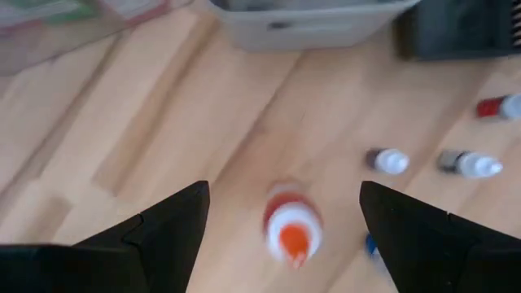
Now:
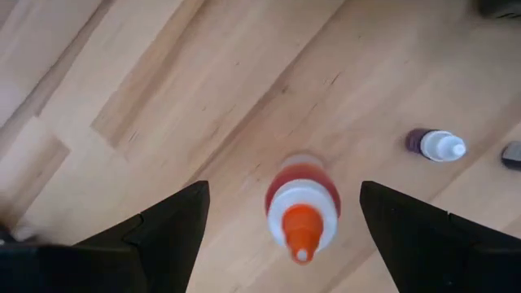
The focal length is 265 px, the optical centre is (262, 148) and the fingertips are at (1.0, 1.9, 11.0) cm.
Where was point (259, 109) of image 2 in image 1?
[243, 149]
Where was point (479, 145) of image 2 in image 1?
[419, 157]
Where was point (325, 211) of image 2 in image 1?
[312, 226]
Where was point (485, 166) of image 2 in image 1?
[427, 172]
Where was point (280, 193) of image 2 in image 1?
[275, 215]
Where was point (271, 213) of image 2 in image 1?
[269, 234]
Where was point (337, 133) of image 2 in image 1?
[310, 160]
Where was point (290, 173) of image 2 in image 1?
[281, 197]
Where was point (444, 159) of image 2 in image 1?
[395, 171]
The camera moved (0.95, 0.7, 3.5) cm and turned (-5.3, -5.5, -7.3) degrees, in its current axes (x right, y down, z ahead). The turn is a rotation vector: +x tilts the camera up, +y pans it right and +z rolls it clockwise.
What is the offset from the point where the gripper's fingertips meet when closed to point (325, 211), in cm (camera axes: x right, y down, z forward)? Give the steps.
Match in image 1: (312, 226)
Lens distortion: small
With the camera's turn undone = (312, 226) rotated by (5.3, 5.5, 7.3) degrees = (328, 209)
Disparity in x = 328 − 325 = 3 px, too small to triangulate
Depth by eye ≈ 10.4 cm
Right of the camera = (x − centre x) × depth ÷ focal length = (325 − 262) × 10.4 ÷ 265 = 2.5 cm
Down from the camera = (y − centre y) × depth ÷ focal length = (211 − 148) × 10.4 ÷ 265 = 2.5 cm
From the fingertips = (right, down, depth) − fingertips = (2.5, 2.5, 10.4) − (1.0, 1.9, 11.0) = (1.5, 0.6, -0.6) cm
Between the fingers? yes
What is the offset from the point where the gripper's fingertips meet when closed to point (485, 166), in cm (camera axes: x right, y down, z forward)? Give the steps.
Match in image 1: (427, 172)
Lens distortion: small
With the camera's turn undone = (427, 172) rotated by (5.3, 5.5, 7.3) degrees = (460, 172)
Disparity in x = 460 − 485 = -25 px
Pixels from centre = 460 − 262 = 198 px
Depth = (focal length × move right − pixels from centre × move ahead) ÷ disparity = (265 × 0.95 − 198 × 3.5) ÷ (-25) = (251.75 − 693) ÷ (-25) = -441.25 ÷ (-25) = 17.6 cm
Right of the camera ≈ 15.1 cm
Down from the camera ≈ 1.2 cm
From the fingertips = (right, down, depth) − fingertips = (15.1, 1.2, 17.6) − (1.0, 1.9, 11.0) = (14.1, -0.7, 6.6) cm
Between the fingers? no
